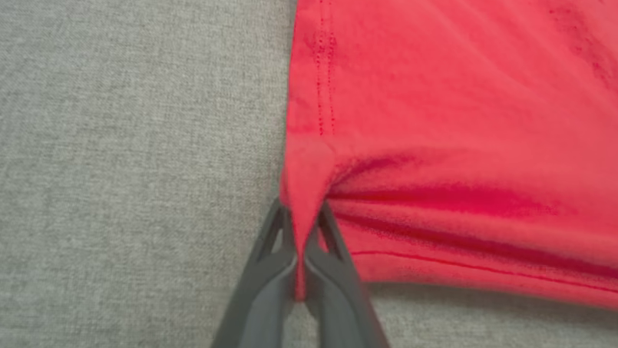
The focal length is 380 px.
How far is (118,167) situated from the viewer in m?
0.120

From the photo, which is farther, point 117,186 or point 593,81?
point 593,81

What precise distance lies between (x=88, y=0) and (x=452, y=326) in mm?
195

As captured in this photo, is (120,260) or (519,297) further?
(519,297)

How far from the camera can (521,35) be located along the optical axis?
0.748 feet

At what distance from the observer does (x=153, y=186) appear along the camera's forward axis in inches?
4.72

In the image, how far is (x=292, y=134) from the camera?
14.0cm

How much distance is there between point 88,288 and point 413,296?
4.03 inches

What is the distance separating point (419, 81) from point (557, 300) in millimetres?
106

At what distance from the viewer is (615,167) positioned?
18.2cm

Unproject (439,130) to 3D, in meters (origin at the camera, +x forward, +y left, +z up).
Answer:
(0.165, -0.057, 0.019)

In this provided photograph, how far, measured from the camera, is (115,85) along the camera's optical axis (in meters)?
0.136

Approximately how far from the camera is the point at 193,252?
11.3 cm

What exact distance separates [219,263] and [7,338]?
0.058 metres

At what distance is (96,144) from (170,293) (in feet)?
0.186

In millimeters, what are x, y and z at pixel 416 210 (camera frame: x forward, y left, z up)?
(133, -38, -12)

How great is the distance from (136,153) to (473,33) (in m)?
0.193

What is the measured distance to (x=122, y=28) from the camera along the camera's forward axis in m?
0.153

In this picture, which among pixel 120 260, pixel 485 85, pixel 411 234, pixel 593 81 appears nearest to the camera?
pixel 120 260

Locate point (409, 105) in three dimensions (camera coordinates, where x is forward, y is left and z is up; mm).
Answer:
(169, -45, 31)

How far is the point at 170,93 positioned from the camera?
5.52 inches

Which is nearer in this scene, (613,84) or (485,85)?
(485,85)

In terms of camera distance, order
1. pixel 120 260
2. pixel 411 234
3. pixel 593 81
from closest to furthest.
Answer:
pixel 120 260, pixel 411 234, pixel 593 81
